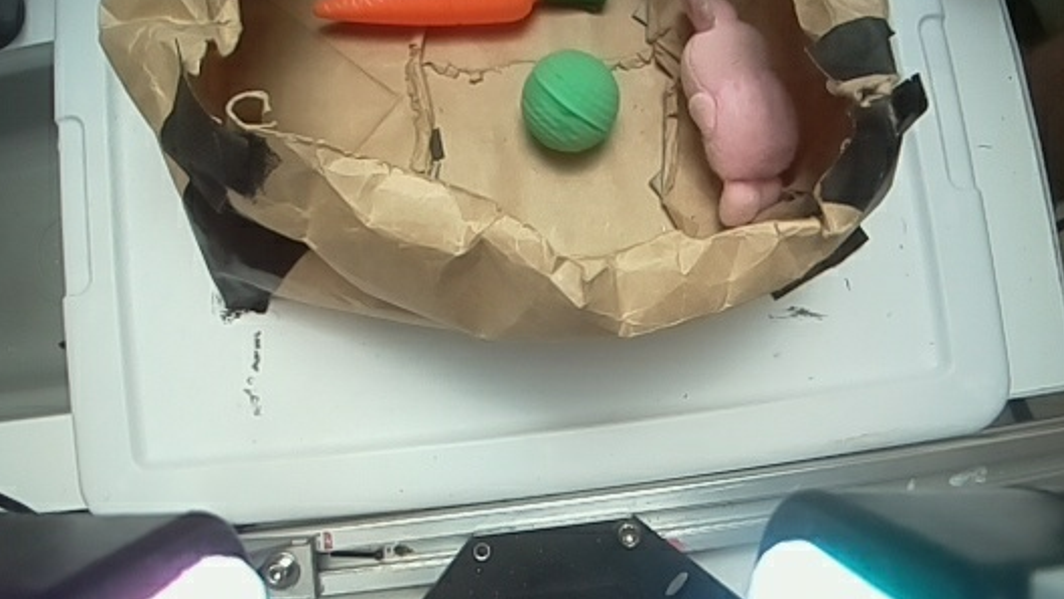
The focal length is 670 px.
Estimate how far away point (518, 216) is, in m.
0.293
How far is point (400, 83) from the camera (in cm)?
29.9
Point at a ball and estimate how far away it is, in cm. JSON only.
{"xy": [571, 91], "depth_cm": 27.6}
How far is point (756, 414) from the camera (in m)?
0.286
